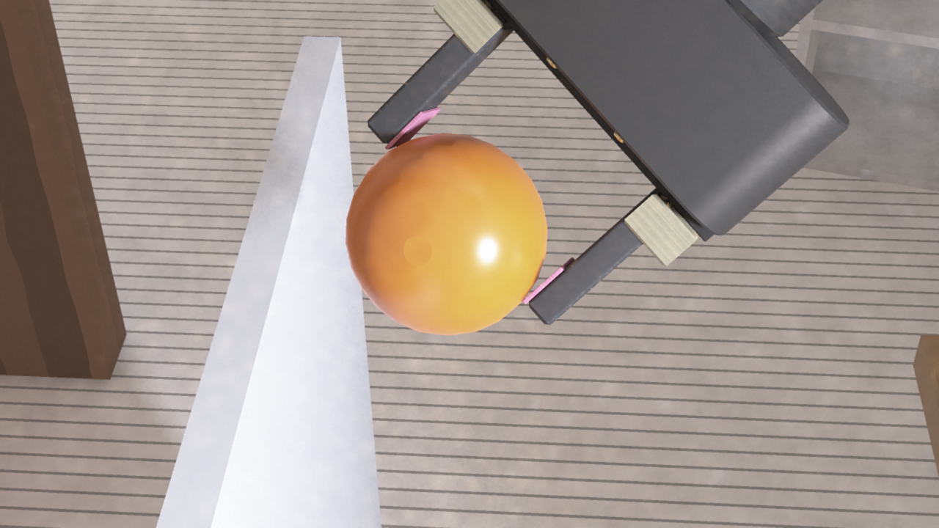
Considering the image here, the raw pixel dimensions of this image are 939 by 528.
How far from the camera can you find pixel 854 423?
1.651m

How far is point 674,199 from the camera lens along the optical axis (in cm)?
49.2

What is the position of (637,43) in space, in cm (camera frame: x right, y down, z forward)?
(5.5, -7.2, 46.8)

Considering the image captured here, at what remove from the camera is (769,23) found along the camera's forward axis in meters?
0.461

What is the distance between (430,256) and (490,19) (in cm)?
8.4

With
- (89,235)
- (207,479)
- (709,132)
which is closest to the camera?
(709,132)

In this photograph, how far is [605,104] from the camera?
475 millimetres

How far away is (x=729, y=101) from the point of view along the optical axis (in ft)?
1.520

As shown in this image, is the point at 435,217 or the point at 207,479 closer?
the point at 435,217

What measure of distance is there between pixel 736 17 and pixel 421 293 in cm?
13.9

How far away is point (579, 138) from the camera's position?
2.083 m

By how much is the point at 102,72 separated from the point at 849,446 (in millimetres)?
1280

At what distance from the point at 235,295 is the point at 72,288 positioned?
106.2 cm

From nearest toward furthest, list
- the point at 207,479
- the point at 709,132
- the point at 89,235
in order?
the point at 709,132
the point at 207,479
the point at 89,235

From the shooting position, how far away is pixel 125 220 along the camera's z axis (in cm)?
195.4

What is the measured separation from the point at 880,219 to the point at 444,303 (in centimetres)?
154.9

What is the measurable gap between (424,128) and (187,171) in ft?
1.146

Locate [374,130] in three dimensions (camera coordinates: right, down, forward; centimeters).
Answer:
(-3.4, -4.8, 51.3)

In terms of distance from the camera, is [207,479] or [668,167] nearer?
[668,167]

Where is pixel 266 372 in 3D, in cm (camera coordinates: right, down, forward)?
(-8.7, 4.7, 61.2)

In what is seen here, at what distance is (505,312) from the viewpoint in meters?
0.509

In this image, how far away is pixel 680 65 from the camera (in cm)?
46.5
